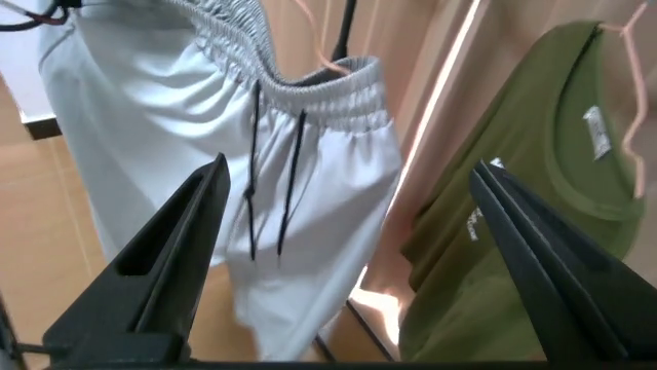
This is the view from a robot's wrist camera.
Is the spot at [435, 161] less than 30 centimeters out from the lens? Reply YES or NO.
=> NO
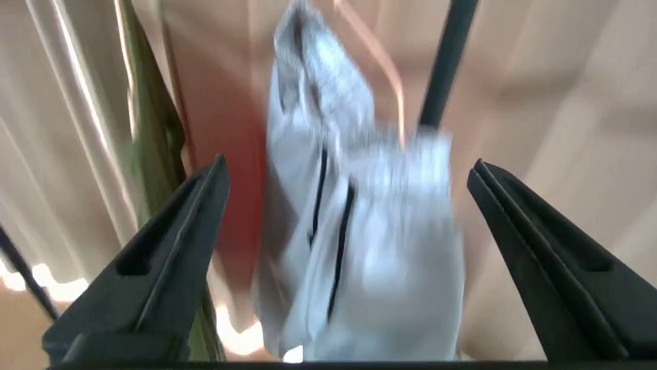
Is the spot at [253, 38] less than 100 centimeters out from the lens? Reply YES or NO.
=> YES
